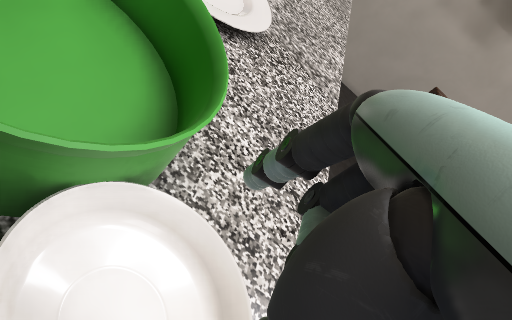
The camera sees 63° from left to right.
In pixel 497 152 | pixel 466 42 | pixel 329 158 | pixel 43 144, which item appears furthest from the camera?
pixel 466 42

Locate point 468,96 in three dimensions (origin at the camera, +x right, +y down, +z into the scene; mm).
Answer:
(1613, -482, 3151)

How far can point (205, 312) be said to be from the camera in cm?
32.4

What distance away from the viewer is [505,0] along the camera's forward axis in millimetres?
2717

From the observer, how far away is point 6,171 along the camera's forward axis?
24.8cm

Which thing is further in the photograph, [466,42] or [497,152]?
[466,42]

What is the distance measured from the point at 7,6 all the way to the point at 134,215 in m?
0.234

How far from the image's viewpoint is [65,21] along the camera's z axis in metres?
0.417

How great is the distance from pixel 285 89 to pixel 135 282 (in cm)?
42.2

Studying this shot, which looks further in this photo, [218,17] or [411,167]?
[218,17]

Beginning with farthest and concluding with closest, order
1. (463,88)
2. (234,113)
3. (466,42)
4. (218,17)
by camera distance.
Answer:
(463,88) > (466,42) > (218,17) > (234,113)

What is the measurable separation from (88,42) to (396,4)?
2874 mm

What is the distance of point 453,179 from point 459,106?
0.029m

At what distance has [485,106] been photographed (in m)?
3.169

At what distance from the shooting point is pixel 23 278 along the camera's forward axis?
0.256 m

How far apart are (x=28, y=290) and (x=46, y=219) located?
0.144ft

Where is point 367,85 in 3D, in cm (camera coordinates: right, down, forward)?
(88.0, -58.8, 327.8)

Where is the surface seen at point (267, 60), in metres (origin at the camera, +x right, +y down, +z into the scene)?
(0.019, -0.161, 0.670)

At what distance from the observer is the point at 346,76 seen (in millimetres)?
3272

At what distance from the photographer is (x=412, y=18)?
9.544ft

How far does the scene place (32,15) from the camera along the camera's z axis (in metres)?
0.394

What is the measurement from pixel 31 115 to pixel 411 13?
301.7 cm

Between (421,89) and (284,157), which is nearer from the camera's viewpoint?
(284,157)
